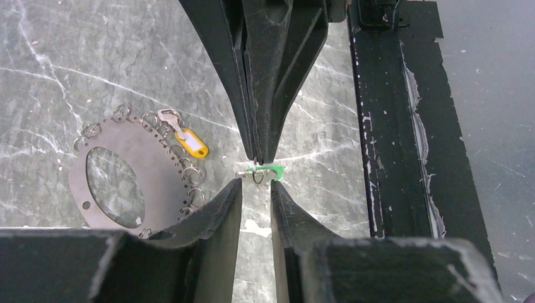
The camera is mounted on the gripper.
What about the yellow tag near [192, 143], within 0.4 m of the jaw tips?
Yes.
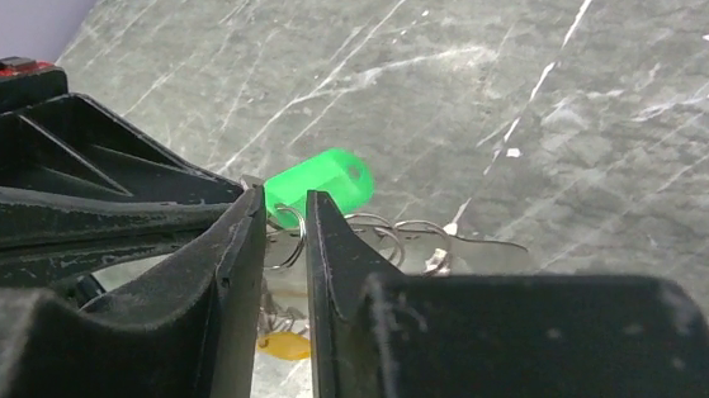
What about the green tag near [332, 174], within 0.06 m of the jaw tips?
Yes.
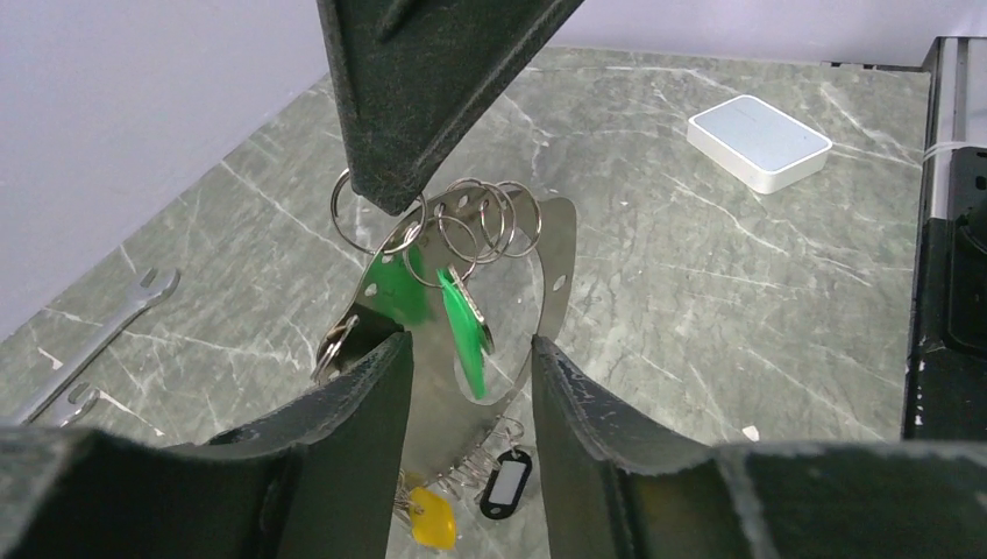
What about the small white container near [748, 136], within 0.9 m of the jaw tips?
Yes.
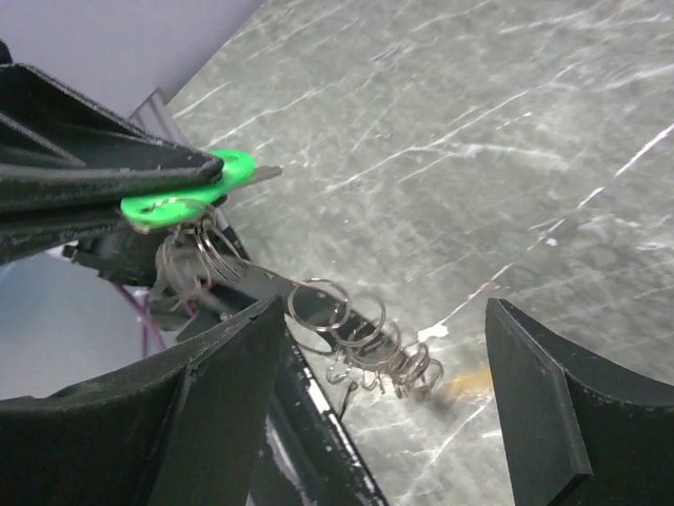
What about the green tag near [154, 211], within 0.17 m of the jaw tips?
Yes.
